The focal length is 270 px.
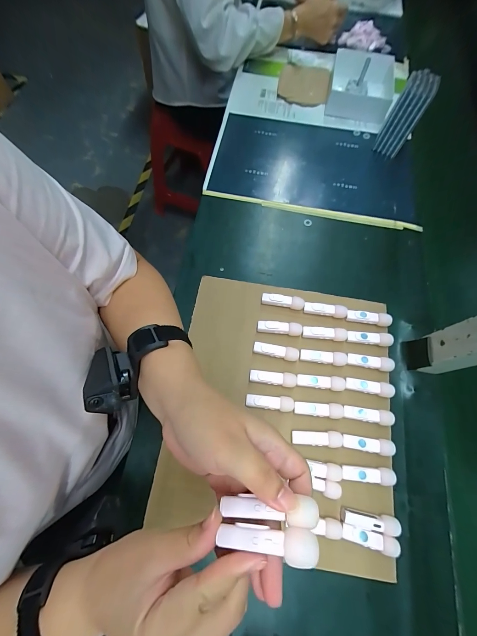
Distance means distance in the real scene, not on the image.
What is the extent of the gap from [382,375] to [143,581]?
1.149 feet

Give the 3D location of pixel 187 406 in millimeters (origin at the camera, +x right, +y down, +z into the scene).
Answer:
(-37, 64, 196)

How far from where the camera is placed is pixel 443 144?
557mm

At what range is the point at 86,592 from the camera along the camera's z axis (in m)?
0.191

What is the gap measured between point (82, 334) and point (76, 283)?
5.0 centimetres

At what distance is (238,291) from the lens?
1.401ft

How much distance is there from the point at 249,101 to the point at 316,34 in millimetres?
230

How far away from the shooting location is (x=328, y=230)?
0.481 metres

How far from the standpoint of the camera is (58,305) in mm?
230

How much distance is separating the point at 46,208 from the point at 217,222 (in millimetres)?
306

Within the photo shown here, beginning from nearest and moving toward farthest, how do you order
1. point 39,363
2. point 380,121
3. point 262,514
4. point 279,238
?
1. point 262,514
2. point 39,363
3. point 279,238
4. point 380,121

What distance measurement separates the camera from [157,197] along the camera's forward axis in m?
1.291

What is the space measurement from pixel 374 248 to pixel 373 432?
296mm

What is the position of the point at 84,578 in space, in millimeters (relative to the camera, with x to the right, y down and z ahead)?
(-115, 195, 202)

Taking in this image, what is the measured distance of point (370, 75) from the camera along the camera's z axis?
561 millimetres

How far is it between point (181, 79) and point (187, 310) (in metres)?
0.797

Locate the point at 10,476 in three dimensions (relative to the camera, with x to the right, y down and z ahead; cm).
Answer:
(-17.3, 12.0, 20.5)

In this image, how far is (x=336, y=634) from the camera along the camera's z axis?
29.1 centimetres

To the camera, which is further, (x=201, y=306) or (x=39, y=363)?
(x=201, y=306)

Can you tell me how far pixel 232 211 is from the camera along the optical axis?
49.3 cm

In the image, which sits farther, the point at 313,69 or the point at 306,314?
the point at 313,69

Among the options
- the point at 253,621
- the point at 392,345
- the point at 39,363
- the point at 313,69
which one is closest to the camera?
the point at 39,363

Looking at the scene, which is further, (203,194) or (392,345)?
(203,194)
